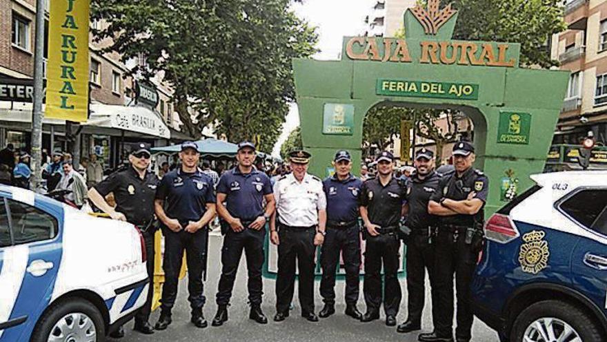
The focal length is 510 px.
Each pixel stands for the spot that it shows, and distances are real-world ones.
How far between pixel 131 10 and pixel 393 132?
2690 centimetres

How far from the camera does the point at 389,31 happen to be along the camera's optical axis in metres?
76.9

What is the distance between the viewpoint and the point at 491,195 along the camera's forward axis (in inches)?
443

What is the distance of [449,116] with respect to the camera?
29500 millimetres

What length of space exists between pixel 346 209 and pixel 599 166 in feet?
53.1

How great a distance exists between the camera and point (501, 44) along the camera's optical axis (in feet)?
35.8

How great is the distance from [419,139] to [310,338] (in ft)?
172

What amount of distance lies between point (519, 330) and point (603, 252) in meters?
0.89

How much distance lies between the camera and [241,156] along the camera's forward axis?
218 inches

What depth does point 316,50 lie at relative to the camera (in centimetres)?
2131

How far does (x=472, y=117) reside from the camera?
11609 mm

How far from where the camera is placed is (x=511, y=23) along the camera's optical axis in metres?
22.0

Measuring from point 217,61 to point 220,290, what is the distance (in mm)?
12477

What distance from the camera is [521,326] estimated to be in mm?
3965

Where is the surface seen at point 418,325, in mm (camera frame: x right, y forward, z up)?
(1203, 5383, -1618)

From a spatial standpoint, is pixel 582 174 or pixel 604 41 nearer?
pixel 582 174

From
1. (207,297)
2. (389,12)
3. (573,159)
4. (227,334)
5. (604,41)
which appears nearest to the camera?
(227,334)

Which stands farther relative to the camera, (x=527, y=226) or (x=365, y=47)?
(x=365, y=47)

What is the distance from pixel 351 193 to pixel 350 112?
512 centimetres

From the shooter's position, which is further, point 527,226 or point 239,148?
point 239,148

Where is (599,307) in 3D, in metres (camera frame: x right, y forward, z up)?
(2.04, 3.55, -0.94)

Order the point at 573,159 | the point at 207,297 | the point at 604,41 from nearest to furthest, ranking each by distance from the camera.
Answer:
the point at 207,297, the point at 573,159, the point at 604,41

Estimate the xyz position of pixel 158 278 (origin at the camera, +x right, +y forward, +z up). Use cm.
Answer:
(-153, 544, -114)
